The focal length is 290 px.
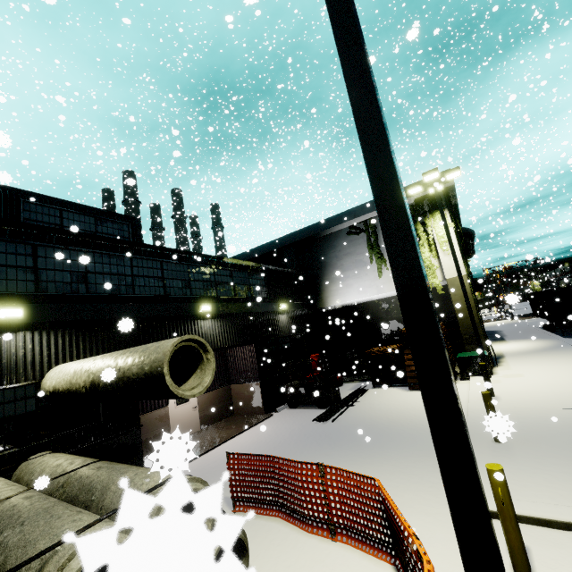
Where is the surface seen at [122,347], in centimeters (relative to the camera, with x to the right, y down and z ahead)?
(-524, 197, 920)

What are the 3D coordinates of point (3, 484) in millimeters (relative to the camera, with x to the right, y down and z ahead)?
(-5096, 3582, 5152)

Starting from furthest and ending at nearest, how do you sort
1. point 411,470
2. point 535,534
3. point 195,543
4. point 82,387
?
point 411,470, point 82,387, point 535,534, point 195,543

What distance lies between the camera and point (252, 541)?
17.3ft

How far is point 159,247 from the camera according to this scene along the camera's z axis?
1103 centimetres

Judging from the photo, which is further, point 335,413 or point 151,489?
point 335,413

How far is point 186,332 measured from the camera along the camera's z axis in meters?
11.3

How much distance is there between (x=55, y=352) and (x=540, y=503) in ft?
36.0

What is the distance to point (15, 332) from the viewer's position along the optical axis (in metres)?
7.18

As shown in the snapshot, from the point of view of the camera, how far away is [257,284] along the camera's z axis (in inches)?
632

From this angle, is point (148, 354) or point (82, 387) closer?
point (148, 354)

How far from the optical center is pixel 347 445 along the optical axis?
8.73 meters

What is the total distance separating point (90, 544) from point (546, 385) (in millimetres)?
14523

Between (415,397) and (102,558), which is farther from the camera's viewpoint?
(415,397)

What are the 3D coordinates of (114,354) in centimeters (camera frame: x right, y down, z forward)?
(-354, 141, 591)

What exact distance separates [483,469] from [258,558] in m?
4.76

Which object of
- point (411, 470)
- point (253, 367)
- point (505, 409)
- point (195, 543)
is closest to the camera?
point (195, 543)

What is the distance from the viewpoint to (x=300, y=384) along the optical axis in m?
14.2

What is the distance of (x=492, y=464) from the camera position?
157 inches

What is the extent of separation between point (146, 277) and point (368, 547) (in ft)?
32.6

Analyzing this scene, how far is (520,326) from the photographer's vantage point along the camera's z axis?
101 ft

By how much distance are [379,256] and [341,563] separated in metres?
16.0

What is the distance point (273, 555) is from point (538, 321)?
4378 cm
